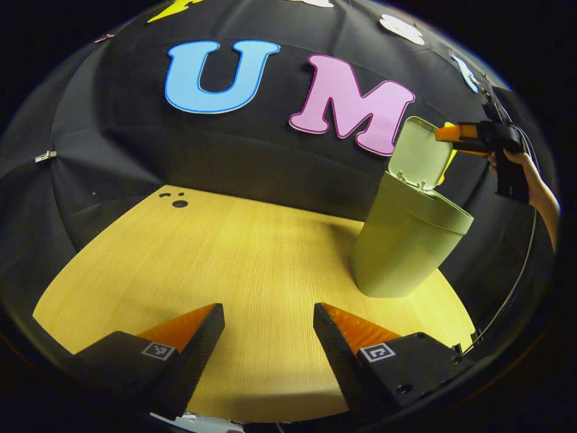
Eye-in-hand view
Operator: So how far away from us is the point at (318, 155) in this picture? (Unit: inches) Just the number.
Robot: 22
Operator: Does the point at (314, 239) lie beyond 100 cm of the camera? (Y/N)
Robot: N
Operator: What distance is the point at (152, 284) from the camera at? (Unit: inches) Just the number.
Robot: 11
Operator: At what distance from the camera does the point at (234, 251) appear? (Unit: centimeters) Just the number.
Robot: 46
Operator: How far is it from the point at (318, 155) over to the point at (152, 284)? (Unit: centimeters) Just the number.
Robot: 59
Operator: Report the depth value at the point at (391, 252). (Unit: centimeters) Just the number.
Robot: 35
